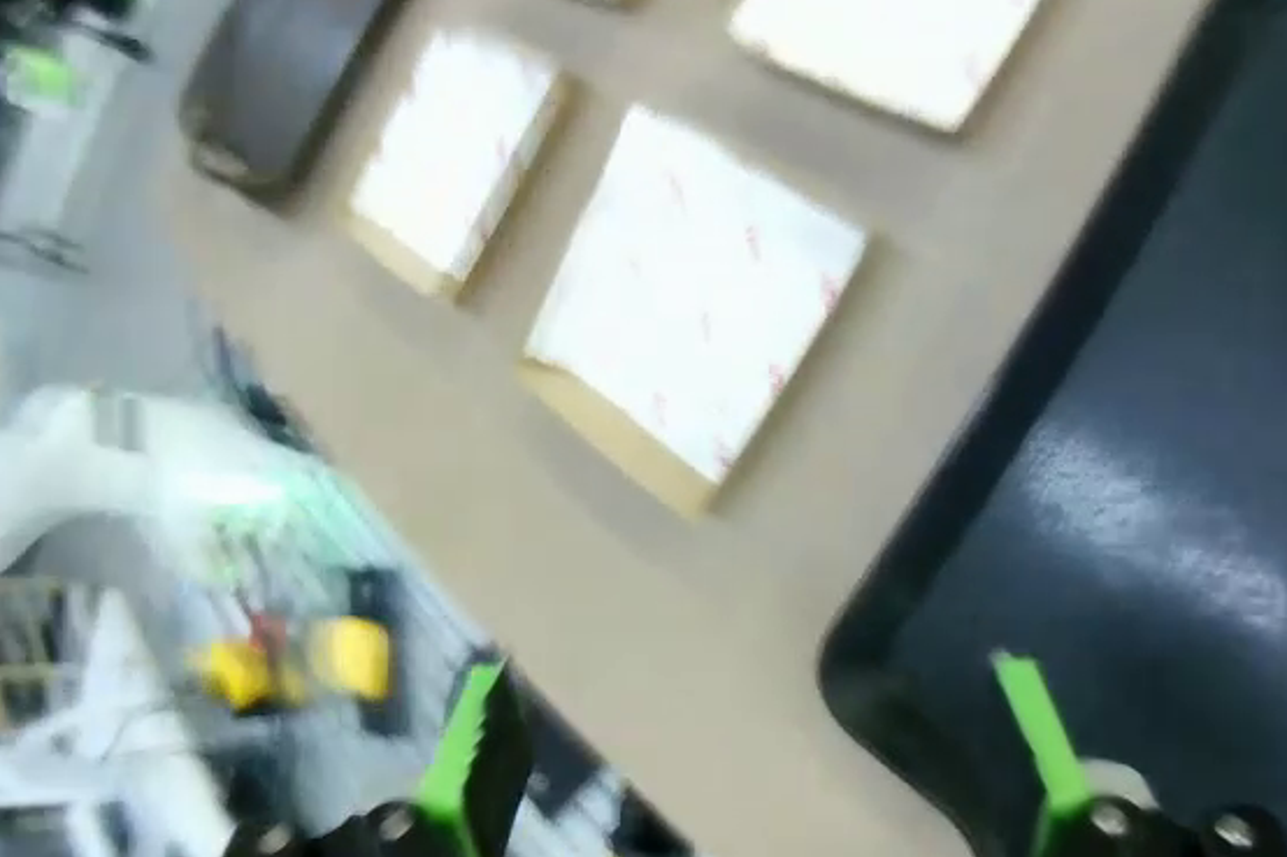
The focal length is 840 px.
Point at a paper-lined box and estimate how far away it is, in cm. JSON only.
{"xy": [702, 277], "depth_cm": 37.9}
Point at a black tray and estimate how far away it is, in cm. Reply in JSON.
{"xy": [1204, 500], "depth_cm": 27.8}
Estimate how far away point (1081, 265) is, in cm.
28.7
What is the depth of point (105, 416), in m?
0.609
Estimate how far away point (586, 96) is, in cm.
42.3
